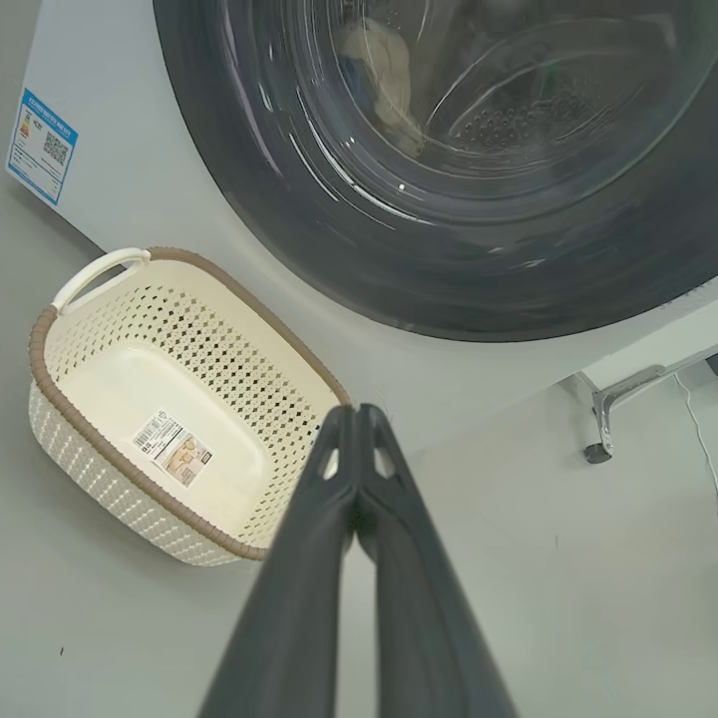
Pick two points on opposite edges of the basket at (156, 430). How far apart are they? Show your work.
Real size ~ 24.2 cm
Opposite edges: (97, 501), (262, 305)
Apparent size = sqrt((262 - 97)**2 + (501 - 305)**2) = 256 px
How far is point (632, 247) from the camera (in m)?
0.355
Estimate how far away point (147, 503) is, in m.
0.376
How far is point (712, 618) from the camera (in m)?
1.221
